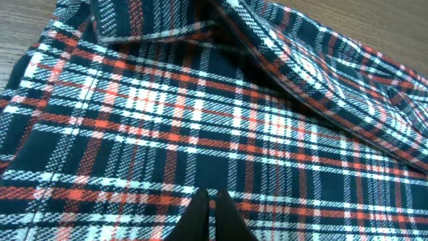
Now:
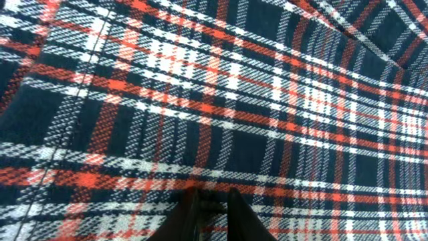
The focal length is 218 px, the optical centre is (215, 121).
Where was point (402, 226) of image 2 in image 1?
[371, 240]
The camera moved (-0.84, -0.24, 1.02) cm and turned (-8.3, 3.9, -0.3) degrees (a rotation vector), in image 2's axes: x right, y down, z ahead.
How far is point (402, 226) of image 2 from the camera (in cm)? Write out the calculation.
Match in image 1: (371, 240)
Lens distortion: small
Corrected for the turn = (371, 240) rotated by (8.3, -3.9, 0.3) degrees = (340, 198)
Parallax in x = 340 - 402 = -62 px
Pixels from centre = 340 - 215 = 125 px
Depth = (focal length · move right - pixels from centre · move ahead) / parallax = (218 · (-0.84) - 125 · 1.02) / (-62) = (-183.12 - 127.5) / (-62) = -310.62 / (-62) = 5.0 cm
